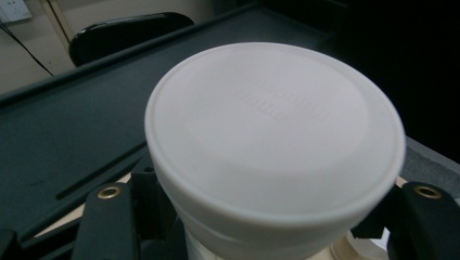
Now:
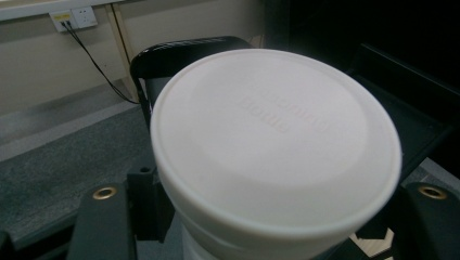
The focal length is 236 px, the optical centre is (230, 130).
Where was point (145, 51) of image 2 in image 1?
[82, 32]
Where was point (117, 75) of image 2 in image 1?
[66, 72]
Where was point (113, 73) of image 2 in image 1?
[60, 70]
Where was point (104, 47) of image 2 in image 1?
[45, 42]
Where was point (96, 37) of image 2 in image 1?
[33, 31]
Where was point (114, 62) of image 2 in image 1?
[59, 58]
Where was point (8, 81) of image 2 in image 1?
out of view
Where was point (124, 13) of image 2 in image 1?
[61, 4]
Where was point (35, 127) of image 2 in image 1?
out of view
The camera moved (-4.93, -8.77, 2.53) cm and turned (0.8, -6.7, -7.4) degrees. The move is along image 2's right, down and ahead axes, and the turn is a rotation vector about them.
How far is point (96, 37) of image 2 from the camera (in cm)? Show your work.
Same point in image 1: (33, 31)
Lens distortion: small
With the camera's turn undone = (33, 31) rotated by (-0.8, 6.7, 7.4) degrees = (89, 22)
Disparity in y = 22 − 37 = -15 px
Pixels from centre = 22 − 130 = -108 px
Depth = (focal length × move down − pixels from centre × move ahead) ÷ disparity = (236 × (-8.77) − (-108) × 2.53) ÷ (-15) = (-2069.72 − (-273.24)) ÷ (-15) = -1796.48 ÷ (-15) = 119.8 cm
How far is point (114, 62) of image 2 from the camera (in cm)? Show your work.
Same point in image 1: (59, 58)
Lens distortion: small
With the camera's turn undone = (59, 58) rotated by (-0.8, 6.7, 7.4) degrees = (108, 48)
Disparity in y = 48 − 62 = -14 px
Pixels from centre = 48 − 130 = -82 px
Depth = (focal length × move down − pixels from centre × move ahead) ÷ disparity = (236 × (-8.77) − (-82) × 2.53) ÷ (-14) = (-2069.72 − (-207.46)) ÷ (-14) = -1862.26 ÷ (-14) = 133.0 cm
